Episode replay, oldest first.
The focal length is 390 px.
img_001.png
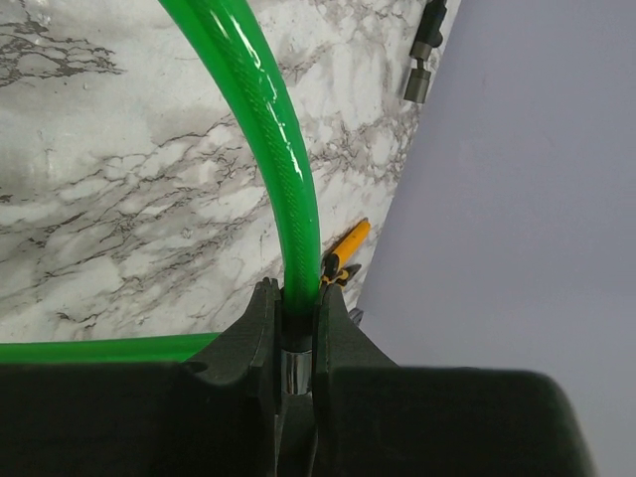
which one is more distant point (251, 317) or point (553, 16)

point (553, 16)

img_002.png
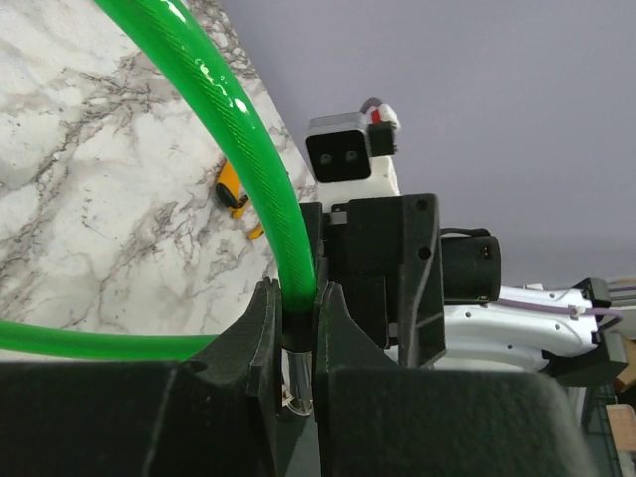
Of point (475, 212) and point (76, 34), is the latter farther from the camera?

No

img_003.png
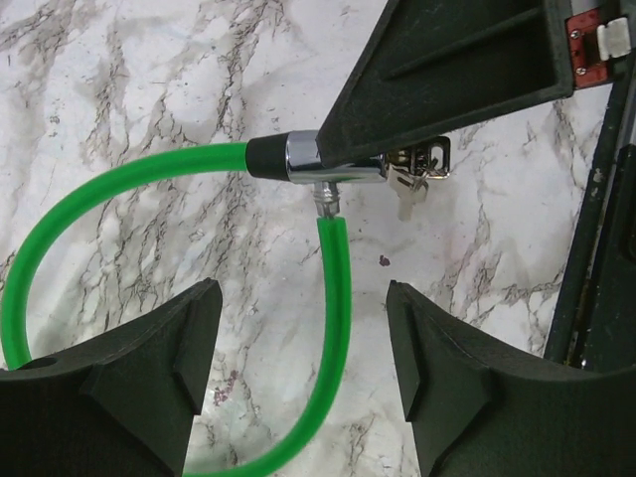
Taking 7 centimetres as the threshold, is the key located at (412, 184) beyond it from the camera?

Yes

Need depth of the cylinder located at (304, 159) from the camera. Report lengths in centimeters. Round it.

15

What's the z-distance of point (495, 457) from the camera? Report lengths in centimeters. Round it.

6

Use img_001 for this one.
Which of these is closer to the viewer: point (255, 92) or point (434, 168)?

point (255, 92)

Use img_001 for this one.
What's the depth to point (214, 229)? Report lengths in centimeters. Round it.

30

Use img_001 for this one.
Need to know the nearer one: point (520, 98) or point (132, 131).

point (132, 131)

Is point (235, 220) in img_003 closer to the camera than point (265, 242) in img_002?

Yes

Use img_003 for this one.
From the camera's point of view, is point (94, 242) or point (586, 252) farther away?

point (586, 252)

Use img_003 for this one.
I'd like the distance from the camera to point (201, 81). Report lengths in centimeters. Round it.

32

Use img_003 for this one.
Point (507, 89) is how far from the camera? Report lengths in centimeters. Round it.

12

